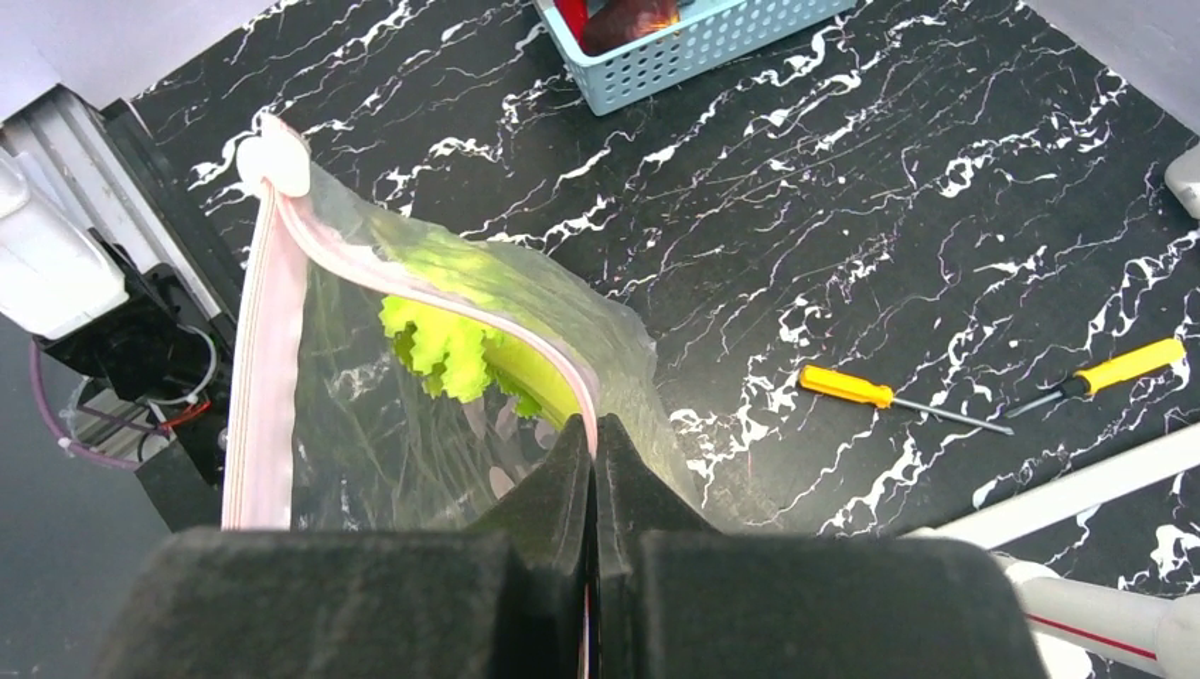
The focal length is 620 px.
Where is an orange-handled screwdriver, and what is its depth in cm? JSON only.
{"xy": [822, 381], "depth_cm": 46.5}
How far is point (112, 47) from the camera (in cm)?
58.2
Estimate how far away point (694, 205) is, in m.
0.524
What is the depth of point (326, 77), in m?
0.578
